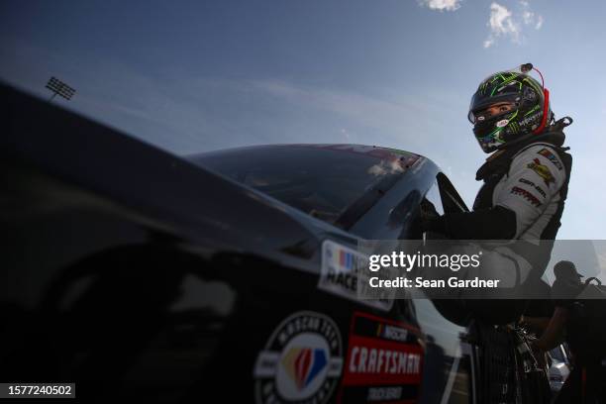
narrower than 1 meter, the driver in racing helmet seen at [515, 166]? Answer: yes
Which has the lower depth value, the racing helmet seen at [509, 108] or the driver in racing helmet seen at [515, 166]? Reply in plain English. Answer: The driver in racing helmet is closer to the camera.
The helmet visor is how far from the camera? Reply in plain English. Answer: 1.70 meters.
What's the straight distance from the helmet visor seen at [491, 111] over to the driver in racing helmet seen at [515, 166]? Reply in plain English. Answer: Just about 0.44 meters.
